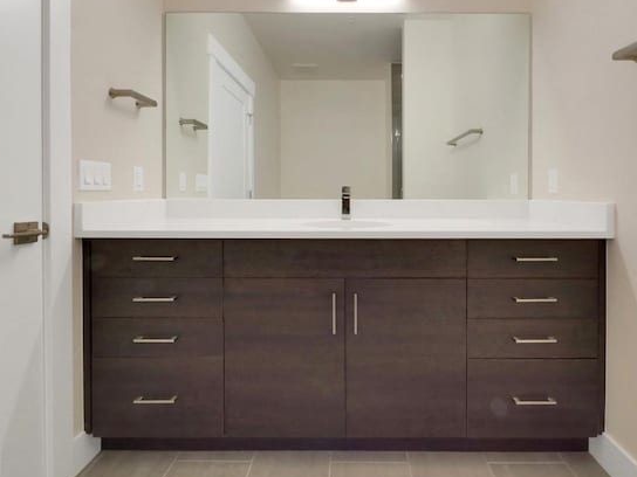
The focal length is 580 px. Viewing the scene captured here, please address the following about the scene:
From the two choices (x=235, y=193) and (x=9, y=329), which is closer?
(x=9, y=329)

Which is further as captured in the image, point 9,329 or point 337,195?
point 337,195

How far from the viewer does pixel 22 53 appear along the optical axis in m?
1.63

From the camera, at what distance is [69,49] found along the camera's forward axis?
1.84 metres

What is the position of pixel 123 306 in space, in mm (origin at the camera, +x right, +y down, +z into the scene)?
(-664, 233, 2012)

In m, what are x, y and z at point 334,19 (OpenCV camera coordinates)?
(0.07, -1.00, 2.63)

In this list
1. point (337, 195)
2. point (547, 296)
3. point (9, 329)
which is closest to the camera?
point (9, 329)

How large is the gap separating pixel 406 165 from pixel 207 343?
1216 mm

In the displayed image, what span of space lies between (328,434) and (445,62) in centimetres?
168

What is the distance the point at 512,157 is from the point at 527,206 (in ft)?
0.76

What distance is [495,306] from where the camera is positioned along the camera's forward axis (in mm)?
1962

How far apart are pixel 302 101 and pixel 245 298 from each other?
3.58 feet

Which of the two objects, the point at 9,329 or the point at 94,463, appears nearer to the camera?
the point at 9,329

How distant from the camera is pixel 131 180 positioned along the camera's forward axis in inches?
91.4

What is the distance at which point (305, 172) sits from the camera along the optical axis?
264 cm

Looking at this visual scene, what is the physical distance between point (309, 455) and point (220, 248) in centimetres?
79

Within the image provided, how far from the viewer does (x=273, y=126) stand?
2662 mm

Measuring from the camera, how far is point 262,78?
2673 millimetres

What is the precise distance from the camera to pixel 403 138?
264 cm

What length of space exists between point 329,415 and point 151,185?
1243 millimetres

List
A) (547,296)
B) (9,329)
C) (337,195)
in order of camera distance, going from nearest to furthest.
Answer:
(9,329) → (547,296) → (337,195)

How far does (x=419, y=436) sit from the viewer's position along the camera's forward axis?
6.50 feet

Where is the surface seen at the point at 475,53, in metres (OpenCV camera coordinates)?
(0.71, -0.84, 2.60)
